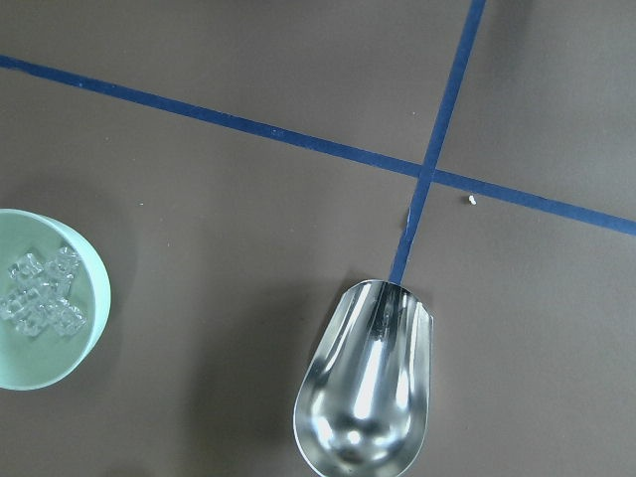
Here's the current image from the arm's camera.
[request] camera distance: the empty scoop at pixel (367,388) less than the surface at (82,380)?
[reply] Yes
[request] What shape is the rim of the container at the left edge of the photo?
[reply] round
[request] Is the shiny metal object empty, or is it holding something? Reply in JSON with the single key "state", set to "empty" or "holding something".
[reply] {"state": "empty"}
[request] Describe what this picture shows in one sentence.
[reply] A shiny metal scoop and a pale green bowl with clear, chunky pieces in it sit on a grey surface crossed by dark blue lines.
